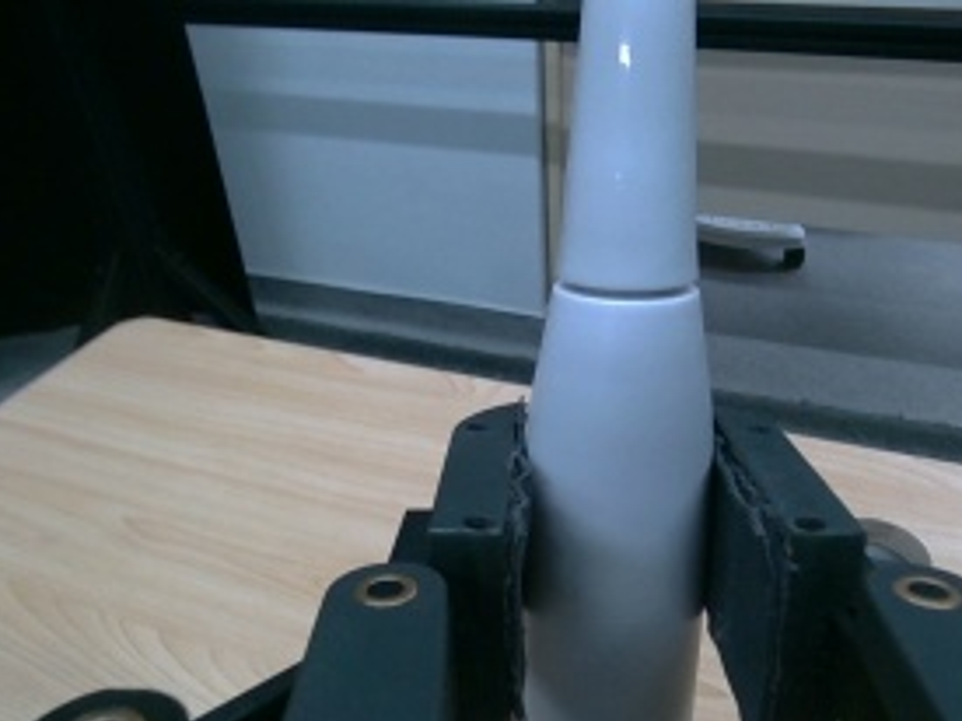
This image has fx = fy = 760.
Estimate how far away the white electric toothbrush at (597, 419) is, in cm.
8.8
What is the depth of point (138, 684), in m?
0.334
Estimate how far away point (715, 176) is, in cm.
125.0
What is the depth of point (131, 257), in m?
1.286
